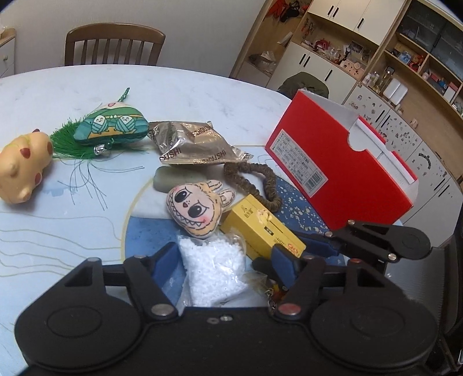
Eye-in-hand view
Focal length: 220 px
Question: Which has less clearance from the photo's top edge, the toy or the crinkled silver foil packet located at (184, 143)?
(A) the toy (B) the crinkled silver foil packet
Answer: B

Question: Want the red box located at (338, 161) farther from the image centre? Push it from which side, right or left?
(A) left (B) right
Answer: A

